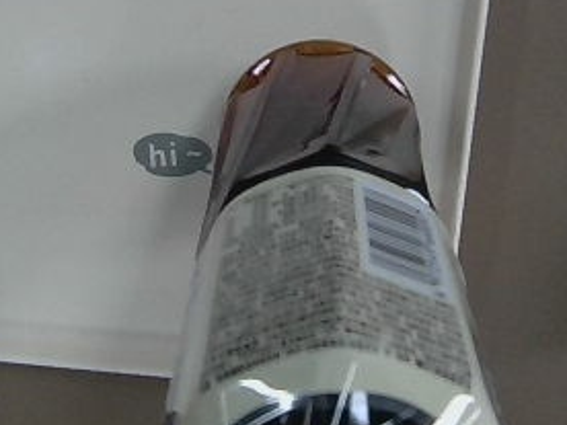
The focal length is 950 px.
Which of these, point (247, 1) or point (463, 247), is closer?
point (247, 1)

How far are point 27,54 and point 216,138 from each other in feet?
0.243

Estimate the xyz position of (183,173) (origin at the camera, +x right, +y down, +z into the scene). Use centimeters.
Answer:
(-3.6, -1.4, 34.4)

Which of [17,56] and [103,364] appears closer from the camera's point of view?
[17,56]

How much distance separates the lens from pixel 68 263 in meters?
0.354

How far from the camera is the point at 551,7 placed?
32.7 centimetres

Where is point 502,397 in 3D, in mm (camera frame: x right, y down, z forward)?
(81, 68, 367)

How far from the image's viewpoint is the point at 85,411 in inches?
14.64

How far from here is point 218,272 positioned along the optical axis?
198 millimetres

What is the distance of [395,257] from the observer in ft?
0.615

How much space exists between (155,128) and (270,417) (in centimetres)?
19.9

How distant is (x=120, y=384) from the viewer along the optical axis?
0.369 meters

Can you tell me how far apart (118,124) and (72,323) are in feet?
0.257

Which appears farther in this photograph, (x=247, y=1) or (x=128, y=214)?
(x=128, y=214)

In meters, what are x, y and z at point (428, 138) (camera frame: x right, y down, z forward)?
(0.052, -0.027, 0.341)

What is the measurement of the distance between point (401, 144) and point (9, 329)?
18.7cm

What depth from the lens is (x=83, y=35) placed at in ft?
1.087

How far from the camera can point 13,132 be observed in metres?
0.341

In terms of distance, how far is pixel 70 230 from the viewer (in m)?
0.351

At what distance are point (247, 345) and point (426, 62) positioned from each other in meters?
0.189

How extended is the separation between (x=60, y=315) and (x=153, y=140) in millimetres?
76
